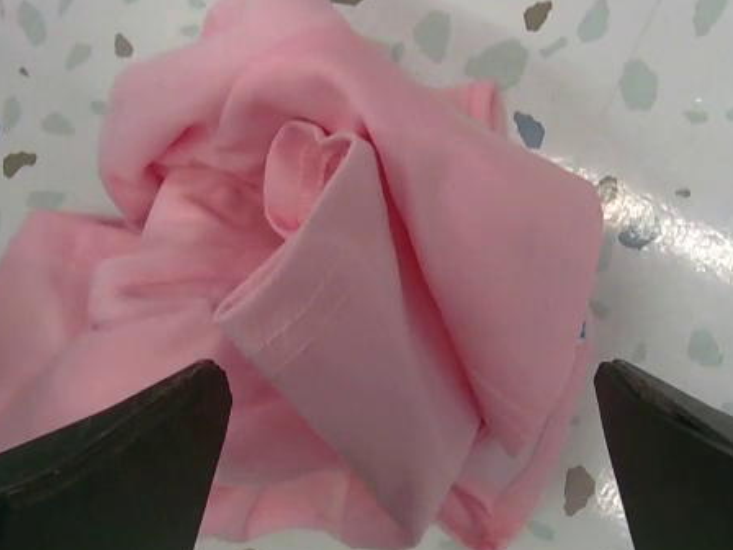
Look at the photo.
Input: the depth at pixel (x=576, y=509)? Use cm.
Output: 24.7 centimeters
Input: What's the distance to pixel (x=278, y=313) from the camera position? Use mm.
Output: 149 millimeters
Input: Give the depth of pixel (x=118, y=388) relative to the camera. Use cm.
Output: 17.5 centimeters
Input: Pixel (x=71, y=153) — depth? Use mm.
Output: 300 millimeters
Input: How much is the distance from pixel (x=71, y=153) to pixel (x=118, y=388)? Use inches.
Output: 6.5 inches
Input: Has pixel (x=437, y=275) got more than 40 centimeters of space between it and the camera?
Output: no
